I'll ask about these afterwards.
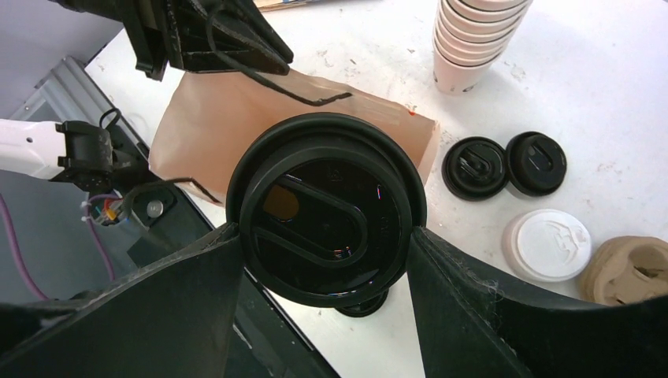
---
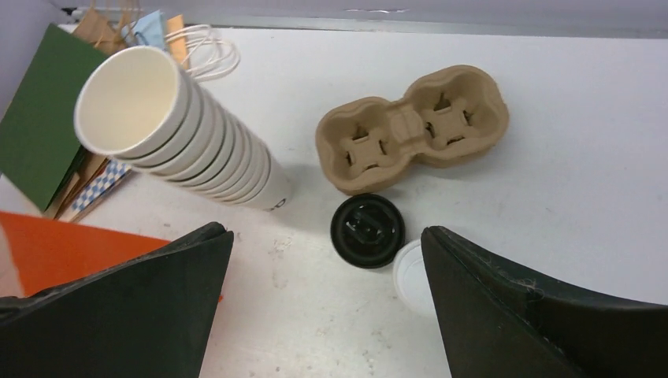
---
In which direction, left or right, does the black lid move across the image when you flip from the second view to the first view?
right
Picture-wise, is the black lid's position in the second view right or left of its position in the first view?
left
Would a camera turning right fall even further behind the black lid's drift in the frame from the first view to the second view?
yes
